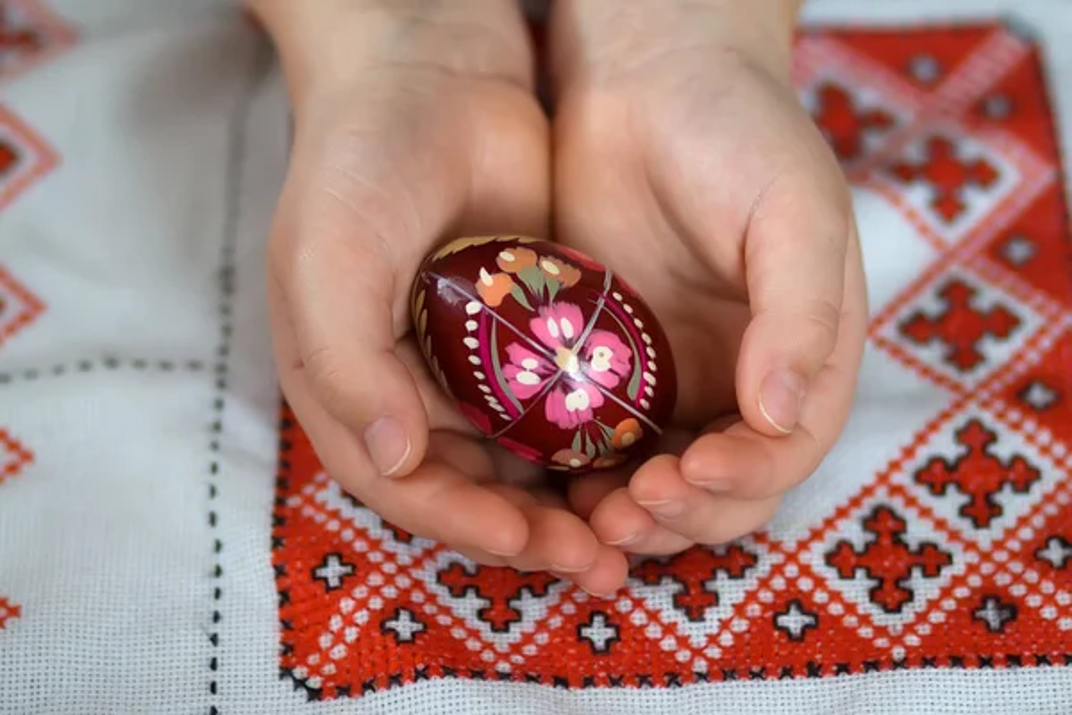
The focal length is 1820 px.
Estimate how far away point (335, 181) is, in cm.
36.7
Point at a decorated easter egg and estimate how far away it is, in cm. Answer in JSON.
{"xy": [544, 351], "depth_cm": 34.9}
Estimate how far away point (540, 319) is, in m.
0.351
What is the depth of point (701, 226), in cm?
36.9
